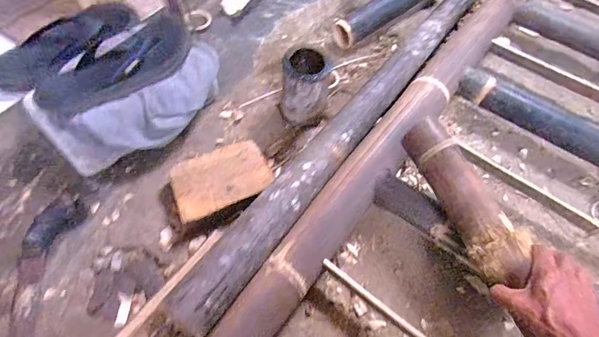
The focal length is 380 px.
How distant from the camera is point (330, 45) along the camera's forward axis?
93.1 cm

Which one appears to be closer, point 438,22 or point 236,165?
point 236,165

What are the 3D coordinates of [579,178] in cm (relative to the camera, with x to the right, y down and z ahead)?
(55.9, 2.0, 75.8)

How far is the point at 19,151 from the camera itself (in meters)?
0.68

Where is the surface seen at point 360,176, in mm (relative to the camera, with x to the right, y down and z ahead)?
(103, 13, 642)

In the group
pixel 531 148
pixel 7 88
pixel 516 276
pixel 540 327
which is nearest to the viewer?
pixel 540 327

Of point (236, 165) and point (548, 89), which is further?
point (548, 89)

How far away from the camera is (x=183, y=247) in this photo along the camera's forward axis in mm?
617

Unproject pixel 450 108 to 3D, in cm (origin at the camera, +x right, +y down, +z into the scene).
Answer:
(32.3, -12.8, 81.5)

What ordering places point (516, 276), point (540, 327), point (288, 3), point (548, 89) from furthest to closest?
point (288, 3)
point (548, 89)
point (516, 276)
point (540, 327)

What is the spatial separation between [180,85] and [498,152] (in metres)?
0.64

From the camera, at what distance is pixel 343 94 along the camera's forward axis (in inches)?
33.16

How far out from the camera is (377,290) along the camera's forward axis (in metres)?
0.61

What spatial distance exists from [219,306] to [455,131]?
59.2cm

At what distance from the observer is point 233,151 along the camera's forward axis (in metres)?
0.67

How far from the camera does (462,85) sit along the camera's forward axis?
794mm

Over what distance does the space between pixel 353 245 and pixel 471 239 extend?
19.1cm

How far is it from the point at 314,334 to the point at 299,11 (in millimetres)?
774

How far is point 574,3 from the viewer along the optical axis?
41.76 inches

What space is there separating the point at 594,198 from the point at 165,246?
813 mm

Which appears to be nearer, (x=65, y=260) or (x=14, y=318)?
(x=14, y=318)

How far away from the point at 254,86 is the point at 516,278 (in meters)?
0.59

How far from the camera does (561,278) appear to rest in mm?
459
